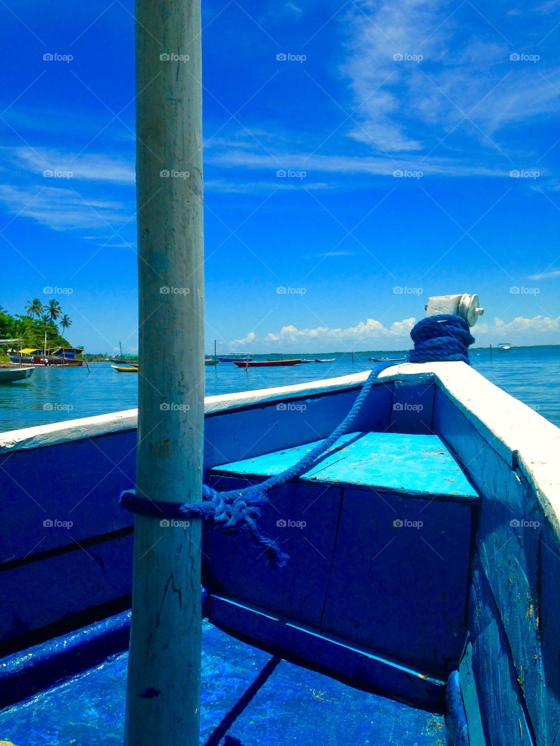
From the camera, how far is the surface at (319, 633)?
around 162.8 cm
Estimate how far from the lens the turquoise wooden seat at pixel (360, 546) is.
around 158.3 cm
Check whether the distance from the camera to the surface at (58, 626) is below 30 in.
no
